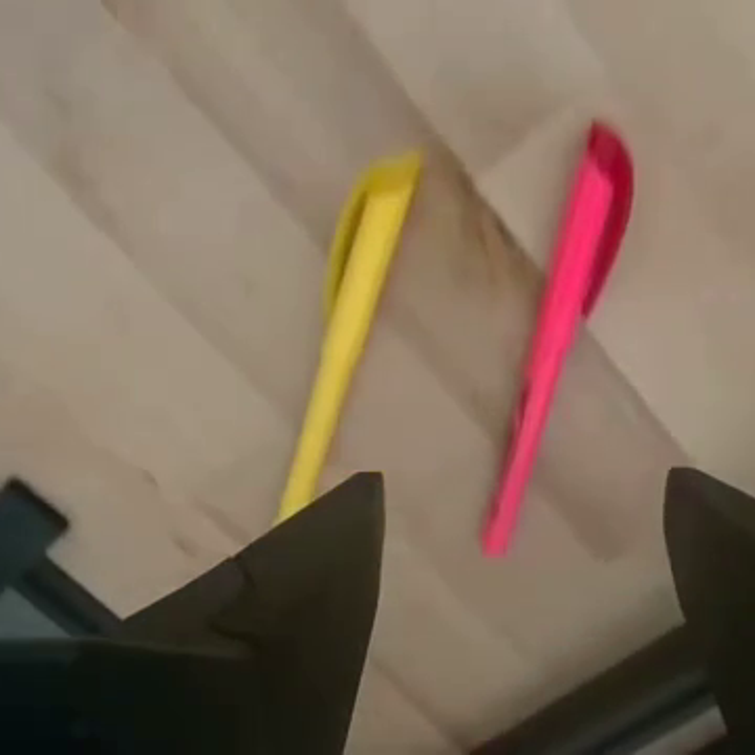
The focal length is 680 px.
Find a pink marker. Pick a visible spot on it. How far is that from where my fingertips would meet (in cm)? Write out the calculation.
Where the fingertips would meet: at (528, 498), depth ≈ 10.9 cm
Pink marker: at (602, 187), depth ≈ 18.2 cm
Ahead = object depth − fingertip depth = 18.2 − 10.9 = 7.3 cm
Right of the fingertips ≈ 2.7 cm
Down from the fingertips ≈ -7.1 cm
Straight-line distance = √(ahead² + right² + down²) = √(7.3² + 2.7² + (-7.1)²) = 10.5 cm
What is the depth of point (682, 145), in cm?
18.8
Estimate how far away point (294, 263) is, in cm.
20.2
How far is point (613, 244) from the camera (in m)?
0.190
